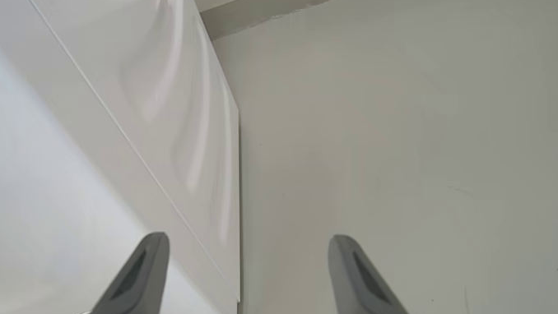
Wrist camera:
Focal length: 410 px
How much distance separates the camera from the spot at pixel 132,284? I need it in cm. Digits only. 8.2
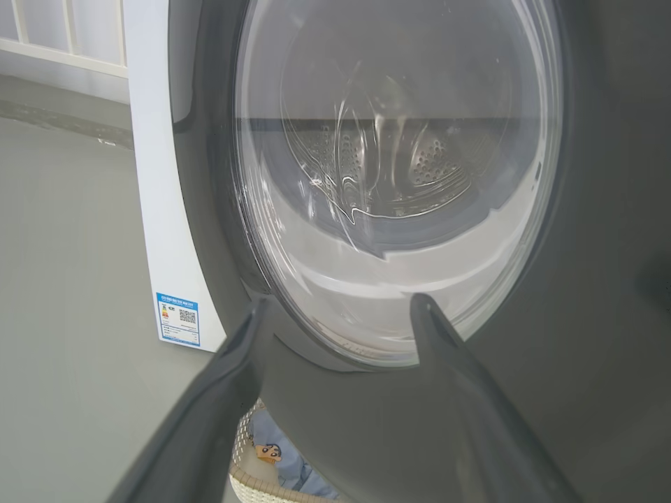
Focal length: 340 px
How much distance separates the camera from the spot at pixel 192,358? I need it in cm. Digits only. 60.3
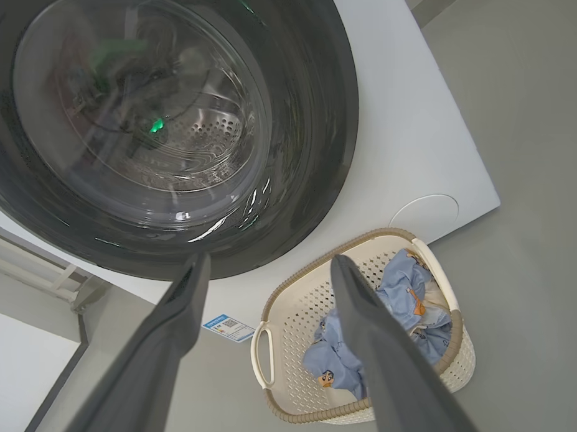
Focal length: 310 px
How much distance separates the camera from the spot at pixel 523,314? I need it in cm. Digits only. 41.0
